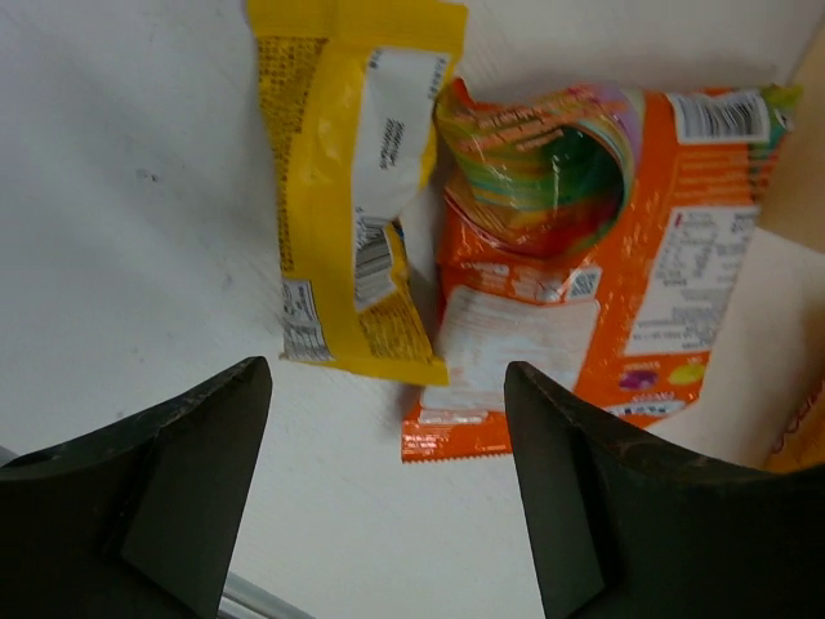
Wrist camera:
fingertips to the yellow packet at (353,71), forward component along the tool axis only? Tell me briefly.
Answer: Approximately 6.5 centimeters.
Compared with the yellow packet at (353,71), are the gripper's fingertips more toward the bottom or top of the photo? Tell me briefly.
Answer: The gripper's fingertips are nearer the bottom of the photo than the yellow packet at (353,71).
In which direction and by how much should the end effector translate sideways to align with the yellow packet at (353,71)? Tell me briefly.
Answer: Estimate: 0.9 centimeters to the left.
